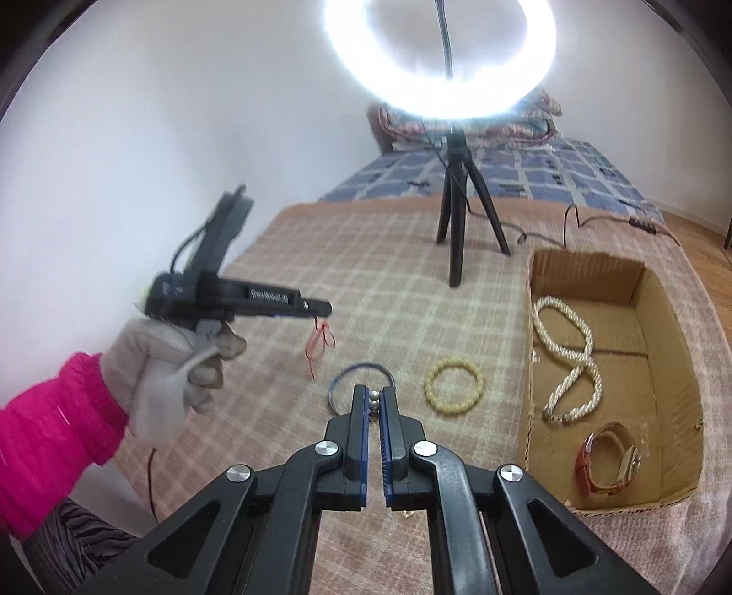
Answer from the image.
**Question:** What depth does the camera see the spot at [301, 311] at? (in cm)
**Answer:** around 25.2cm

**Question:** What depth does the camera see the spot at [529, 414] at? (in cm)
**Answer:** around 15.7cm

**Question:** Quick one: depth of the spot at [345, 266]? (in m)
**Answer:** around 0.453m

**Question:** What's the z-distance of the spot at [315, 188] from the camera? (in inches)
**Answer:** around 31.9in

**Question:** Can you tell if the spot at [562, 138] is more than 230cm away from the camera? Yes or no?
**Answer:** no

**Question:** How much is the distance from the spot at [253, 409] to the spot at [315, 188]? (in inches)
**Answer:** around 28.7in

